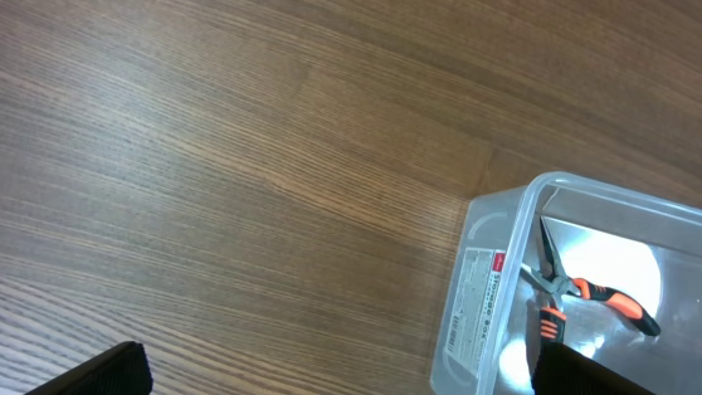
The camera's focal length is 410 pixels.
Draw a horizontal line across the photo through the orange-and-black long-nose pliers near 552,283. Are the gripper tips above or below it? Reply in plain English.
In the photo, the gripper tips are below the orange-and-black long-nose pliers near 552,283.

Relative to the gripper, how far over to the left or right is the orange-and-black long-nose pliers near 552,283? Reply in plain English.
Approximately 17 cm right.

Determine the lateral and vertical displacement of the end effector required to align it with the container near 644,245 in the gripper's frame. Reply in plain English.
Move 27 cm right and 11 cm down.

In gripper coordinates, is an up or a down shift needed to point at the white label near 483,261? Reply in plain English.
Move the gripper down.

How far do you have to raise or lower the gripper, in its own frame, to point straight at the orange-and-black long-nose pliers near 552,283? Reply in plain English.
Move 12 cm down.

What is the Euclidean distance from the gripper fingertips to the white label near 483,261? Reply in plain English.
20 cm in a straight line.

